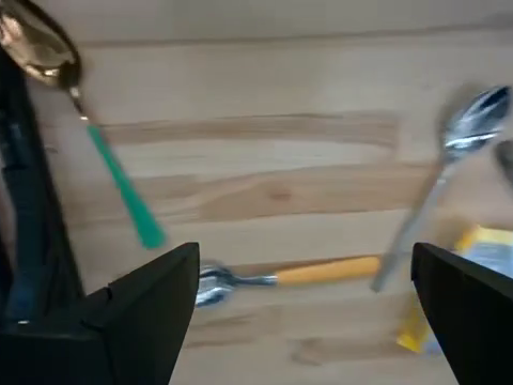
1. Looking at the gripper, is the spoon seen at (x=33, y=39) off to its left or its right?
Left
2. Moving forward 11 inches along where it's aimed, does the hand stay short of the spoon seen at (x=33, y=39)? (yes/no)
No
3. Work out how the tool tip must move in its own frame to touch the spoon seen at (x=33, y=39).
7.0 inches to the left, 3.0 inches up and 6.2 inches forward
